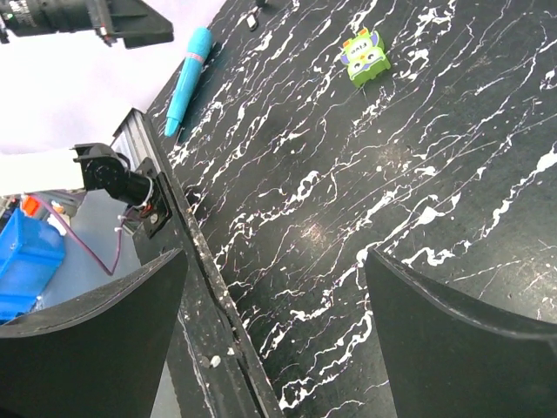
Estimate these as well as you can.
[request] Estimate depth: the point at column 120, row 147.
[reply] 86.5 cm, roughly.
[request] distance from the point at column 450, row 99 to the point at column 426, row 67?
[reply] Roughly 5.7 cm.
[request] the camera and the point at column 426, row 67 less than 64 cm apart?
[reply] yes
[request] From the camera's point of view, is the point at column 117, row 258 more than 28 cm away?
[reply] yes
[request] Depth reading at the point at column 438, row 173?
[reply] Looks like 34.5 cm.
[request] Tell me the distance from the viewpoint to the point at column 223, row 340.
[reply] It's 45.8 cm away.
